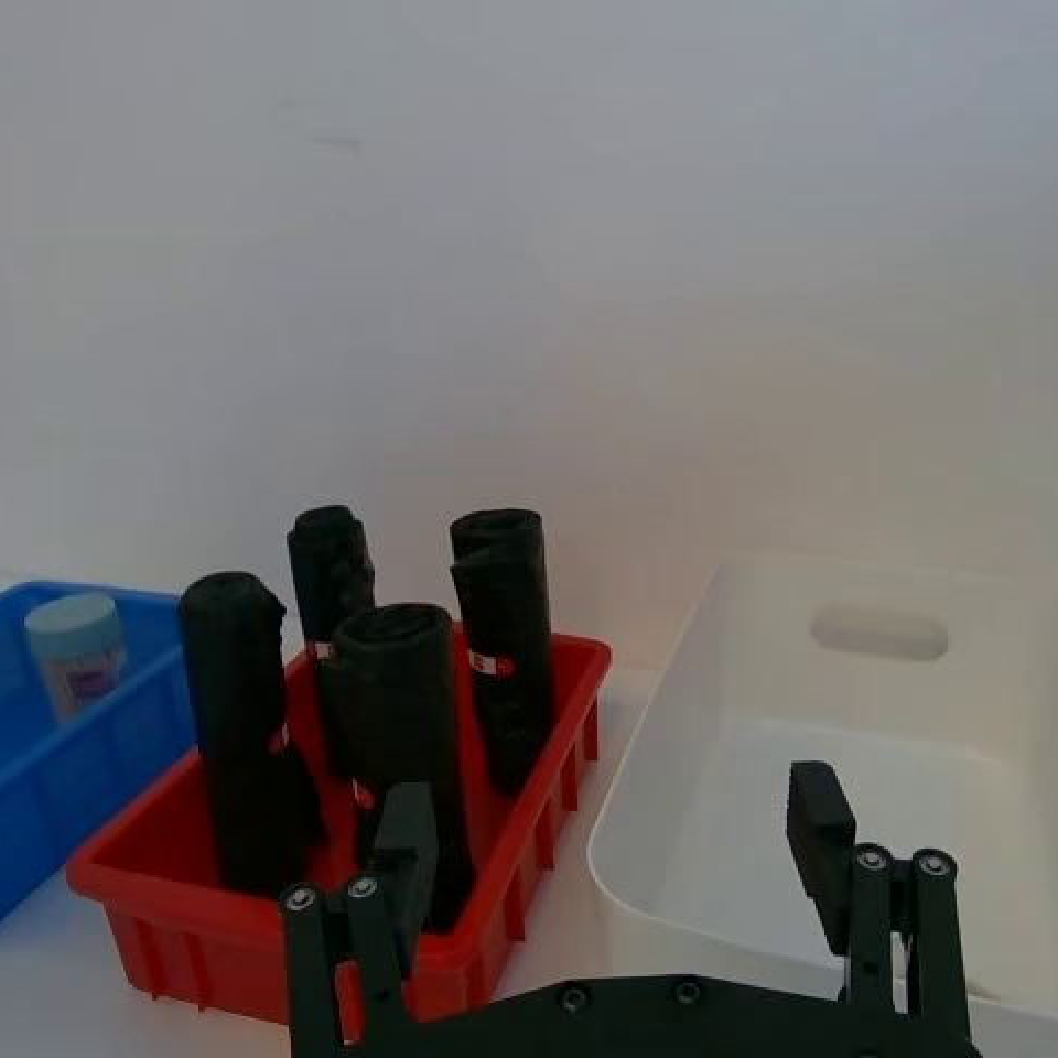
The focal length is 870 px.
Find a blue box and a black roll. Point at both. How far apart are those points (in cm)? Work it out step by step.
Blue box: pixel (1, 792), depth ≈ 39.7 cm
Black roll: pixel (499, 549), depth ≈ 42.5 cm
Difference across the image ≈ 25.4 cm
Depth difference = 42.5 - 39.7 = 2.8 cm
Total distance = √(difference across the image² + depth difference²) = √(25.4² + 2.8²) = 25.6 cm
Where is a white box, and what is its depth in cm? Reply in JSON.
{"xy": [955, 695], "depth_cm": 50.0}
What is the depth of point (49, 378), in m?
0.674
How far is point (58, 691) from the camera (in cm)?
52.0
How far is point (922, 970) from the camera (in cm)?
12.2
